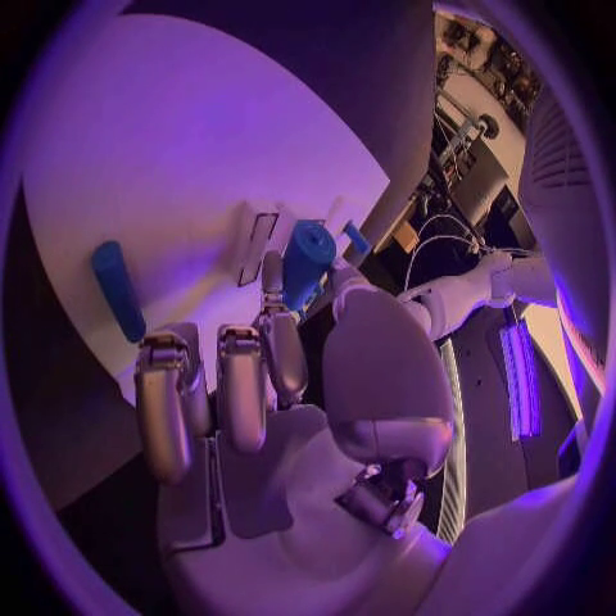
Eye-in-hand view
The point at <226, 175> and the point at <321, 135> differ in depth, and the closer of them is the point at <226, 175>.
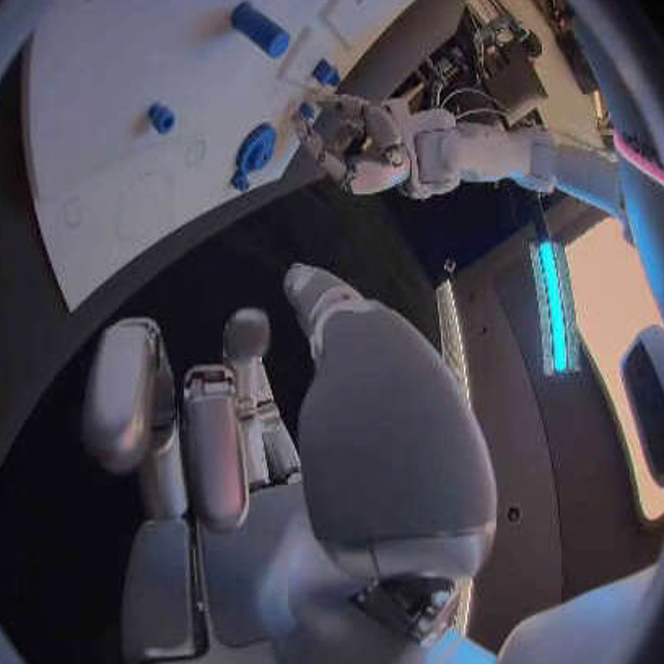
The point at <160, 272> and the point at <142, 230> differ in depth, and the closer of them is the point at <142, 230>.
